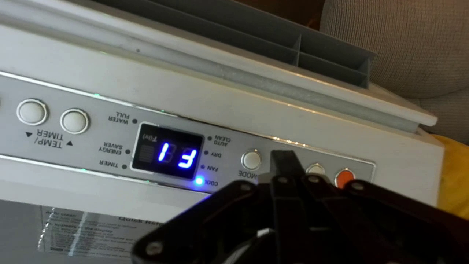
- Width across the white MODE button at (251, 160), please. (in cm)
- approx. 1.4cm
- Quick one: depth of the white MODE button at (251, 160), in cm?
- approx. 19.0cm
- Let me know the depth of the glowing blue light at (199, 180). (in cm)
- approx. 18.6cm
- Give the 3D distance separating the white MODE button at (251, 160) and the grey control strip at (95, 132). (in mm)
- approx. 103mm
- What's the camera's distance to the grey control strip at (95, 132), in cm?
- approx. 16.7cm
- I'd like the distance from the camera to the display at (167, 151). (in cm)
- approx. 17.8cm
